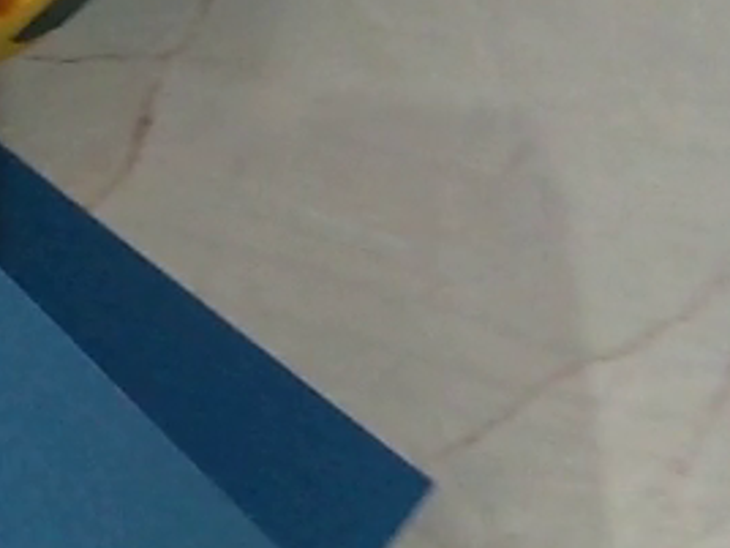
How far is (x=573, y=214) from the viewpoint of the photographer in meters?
0.145

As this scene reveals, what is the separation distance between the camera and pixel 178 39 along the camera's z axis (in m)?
0.146

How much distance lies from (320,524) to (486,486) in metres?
0.022

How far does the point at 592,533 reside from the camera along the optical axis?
5.54 inches

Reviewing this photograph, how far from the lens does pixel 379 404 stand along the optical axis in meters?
0.142

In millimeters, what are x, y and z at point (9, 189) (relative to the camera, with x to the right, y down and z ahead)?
(-49, -12, 142)

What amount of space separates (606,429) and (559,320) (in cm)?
1.5

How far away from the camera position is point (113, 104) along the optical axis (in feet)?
0.475

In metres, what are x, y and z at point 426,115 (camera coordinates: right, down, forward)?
(0.008, -0.021, 0.146)

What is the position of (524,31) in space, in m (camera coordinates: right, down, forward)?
(0.021, -0.033, 0.147)

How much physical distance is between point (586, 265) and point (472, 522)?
36 millimetres

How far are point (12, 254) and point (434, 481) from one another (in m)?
0.063

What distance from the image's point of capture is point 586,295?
0.472ft

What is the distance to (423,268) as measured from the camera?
0.144m

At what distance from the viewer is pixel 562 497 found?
5.55 inches

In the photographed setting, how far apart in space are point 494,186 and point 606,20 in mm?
28

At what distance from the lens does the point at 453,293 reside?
5.64 inches
